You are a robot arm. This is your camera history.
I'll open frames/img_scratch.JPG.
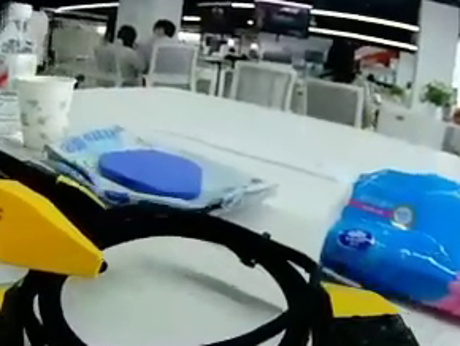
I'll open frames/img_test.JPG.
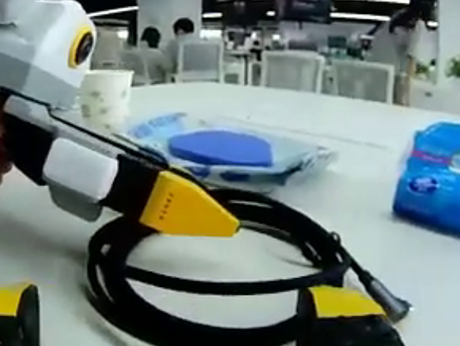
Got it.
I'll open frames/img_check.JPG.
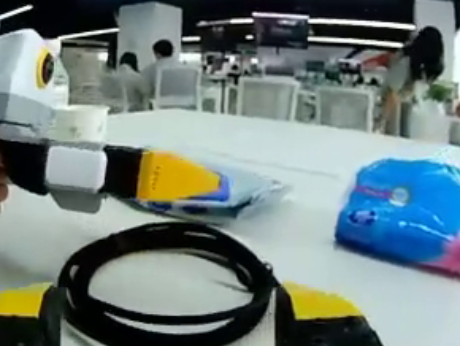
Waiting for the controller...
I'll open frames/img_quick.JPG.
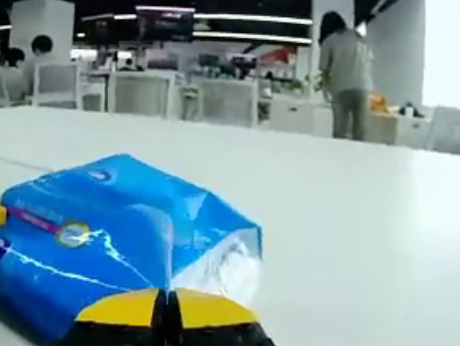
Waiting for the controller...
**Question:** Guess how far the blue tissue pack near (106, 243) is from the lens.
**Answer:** Estimated at 13.9 centimeters.

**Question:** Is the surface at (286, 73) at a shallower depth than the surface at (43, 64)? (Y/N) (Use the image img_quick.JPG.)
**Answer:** N

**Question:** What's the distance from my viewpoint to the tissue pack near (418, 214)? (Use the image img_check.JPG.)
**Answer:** Around 25.0 centimeters.

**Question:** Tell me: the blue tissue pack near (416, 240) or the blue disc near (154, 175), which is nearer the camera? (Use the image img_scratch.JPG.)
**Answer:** Pretty sure it's the blue tissue pack.

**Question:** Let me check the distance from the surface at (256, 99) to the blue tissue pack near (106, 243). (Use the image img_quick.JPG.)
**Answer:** Approximately 261.5 centimeters.

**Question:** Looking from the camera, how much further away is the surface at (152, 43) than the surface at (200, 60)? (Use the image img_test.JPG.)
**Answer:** Looks like 51.1 centimeters.

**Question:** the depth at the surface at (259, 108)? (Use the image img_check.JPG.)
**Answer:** The surface at (259, 108) sits about 265.0 centimeters away.

